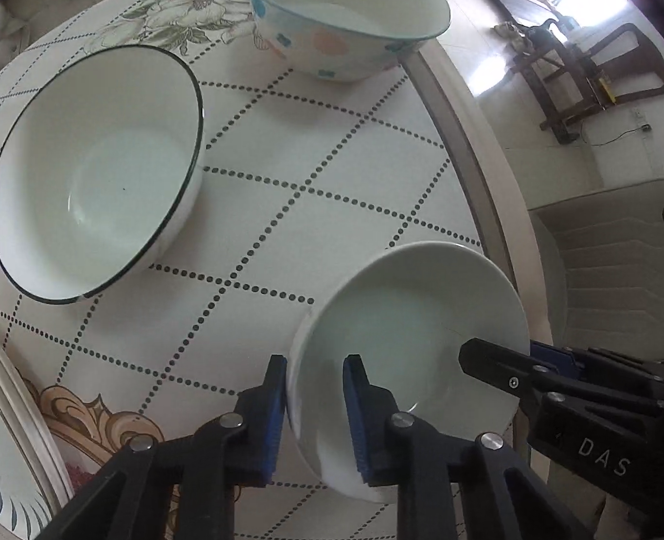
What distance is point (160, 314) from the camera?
0.131 meters

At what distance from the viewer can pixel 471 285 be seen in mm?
122

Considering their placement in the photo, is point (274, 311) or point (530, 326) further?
point (530, 326)

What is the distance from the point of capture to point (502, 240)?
17.8 centimetres

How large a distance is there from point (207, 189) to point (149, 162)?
0.039 metres

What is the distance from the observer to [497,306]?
120 mm

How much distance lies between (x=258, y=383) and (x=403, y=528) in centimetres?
11.3

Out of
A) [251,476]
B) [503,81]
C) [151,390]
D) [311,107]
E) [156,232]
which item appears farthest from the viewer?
[503,81]

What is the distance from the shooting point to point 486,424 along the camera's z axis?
0.391ft

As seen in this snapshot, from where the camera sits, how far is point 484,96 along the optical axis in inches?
41.99

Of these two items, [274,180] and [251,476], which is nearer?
[251,476]

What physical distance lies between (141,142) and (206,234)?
0.070 metres

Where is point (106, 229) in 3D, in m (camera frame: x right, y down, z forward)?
(-0.120, -0.024, 0.125)

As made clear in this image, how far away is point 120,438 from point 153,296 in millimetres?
91

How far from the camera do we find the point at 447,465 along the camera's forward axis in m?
0.060

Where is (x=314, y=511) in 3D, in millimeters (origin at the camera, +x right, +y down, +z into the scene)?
(-8, 151, 143)

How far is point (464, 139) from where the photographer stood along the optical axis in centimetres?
17.5
